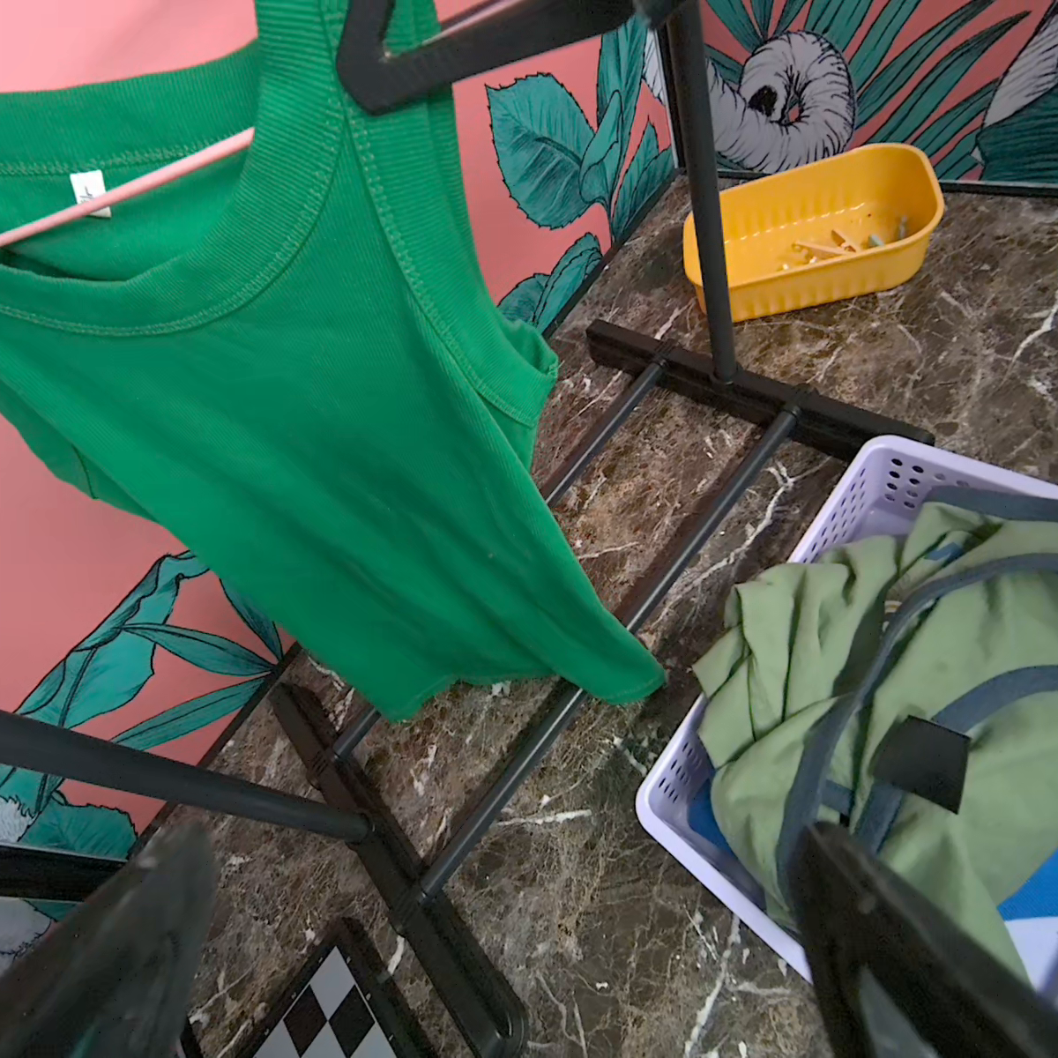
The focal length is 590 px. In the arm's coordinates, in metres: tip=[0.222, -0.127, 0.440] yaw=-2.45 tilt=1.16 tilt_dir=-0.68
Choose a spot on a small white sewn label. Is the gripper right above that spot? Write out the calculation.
Small white sewn label: pixel (88, 182)
Where the gripper would land: (758, 956)
Error right in the picture ≈ -0.147 m
Error up in the picture ≈ 0.223 m
Picture right, in the arm's axes = (cos(yaw), sin(yaw)) = (cos(-2.45), sin(-2.45)) = (-0.770, -0.638)
Picture up, in the arm's axes = (-sin(yaw), cos(yaw)) = (0.638, -0.770)
Move = error right × picture right + error up × picture up = -0.147 × (-0.770, -0.638) + 0.223 × (0.638, -0.770) = (0.255, -0.078) m
Goal = tip + move = (0.222, -0.127) + (0.255, -0.078) = (0.477, -0.205) m
Distance to move = √(0.255² + (-0.078)²) = 0.267 m
Lined up (within 0.02 m)? 0.267 ≥ 0.02, so no
